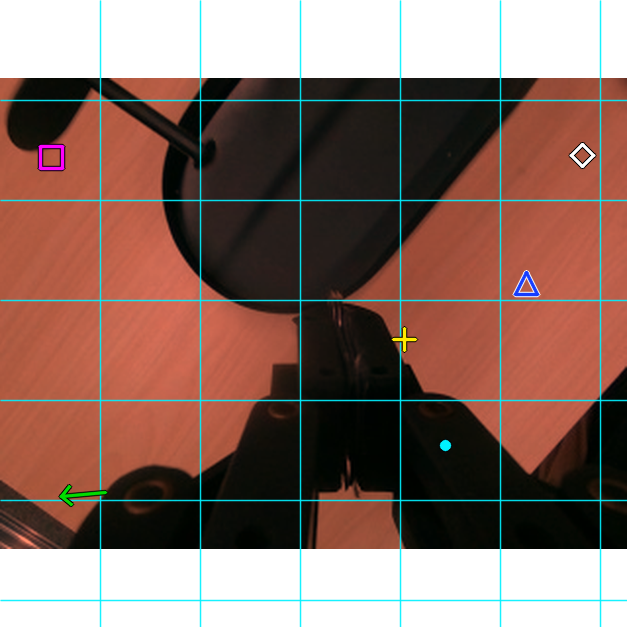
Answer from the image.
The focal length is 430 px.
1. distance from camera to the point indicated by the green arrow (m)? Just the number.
0.308
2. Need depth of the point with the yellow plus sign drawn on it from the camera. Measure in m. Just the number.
0.302
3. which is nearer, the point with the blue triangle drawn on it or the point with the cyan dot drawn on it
point with the cyan dot drawn on it
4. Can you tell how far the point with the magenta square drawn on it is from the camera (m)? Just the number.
0.275
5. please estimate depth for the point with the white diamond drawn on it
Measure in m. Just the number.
0.292
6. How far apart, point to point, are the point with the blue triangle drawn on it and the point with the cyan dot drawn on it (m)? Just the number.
0.272
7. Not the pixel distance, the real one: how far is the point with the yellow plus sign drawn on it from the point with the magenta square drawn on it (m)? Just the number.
0.270
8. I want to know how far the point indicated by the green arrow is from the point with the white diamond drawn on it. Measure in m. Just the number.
0.443
